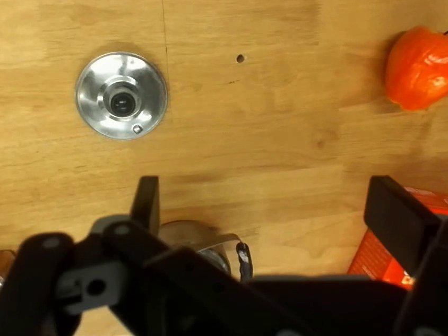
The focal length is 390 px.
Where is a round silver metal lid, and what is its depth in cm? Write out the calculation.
Pixel: (120, 91)
Edges: (75, 95), (166, 95)
Size in the image = 166 - 75 = 91 px
Real size ~ 9.2 cm
Depth = focal length * real size / size in the image = 390 * 9.2 / 91 = 39.4 cm
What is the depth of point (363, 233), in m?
0.539
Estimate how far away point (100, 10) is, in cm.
37.6
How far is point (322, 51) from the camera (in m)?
0.426
